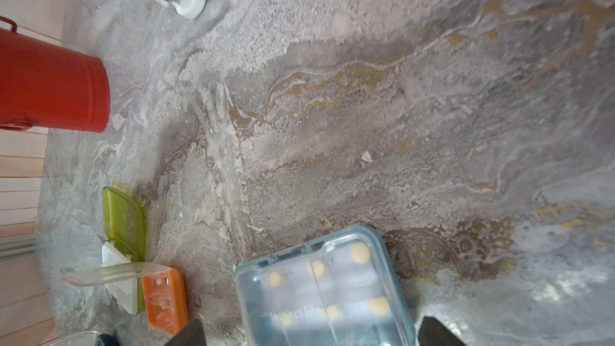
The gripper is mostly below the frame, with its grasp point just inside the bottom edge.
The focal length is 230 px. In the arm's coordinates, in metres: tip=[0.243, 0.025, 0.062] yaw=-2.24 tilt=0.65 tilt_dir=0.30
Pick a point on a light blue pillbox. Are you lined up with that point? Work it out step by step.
Light blue pillbox: at (323, 305)
Spot straight below the gripper: (359, 286)
Gap right in the image ≈ -0.023 m
Gap up in the image ≈ -0.017 m
Image right, in the arm's axes = (cos(yaw), sin(yaw)) = (cos(-2.24), sin(-2.24)) = (-0.620, -0.784)
Image up, in the arm's axes = (-sin(yaw), cos(yaw)) = (0.784, -0.620)
Move = gap right × image right + gap up × image up = -0.023 × (-0.620, -0.784) + (-0.017) × (0.784, -0.620) = (0.001, 0.029) m
Goal = tip + move = (0.243, 0.025) + (0.001, 0.029) = (0.244, 0.054) m
Distance to move = √(0.001² + 0.029²) = 0.029 m
Lined up (within 0.02 m)? 0.029 ≥ 0.02, so no
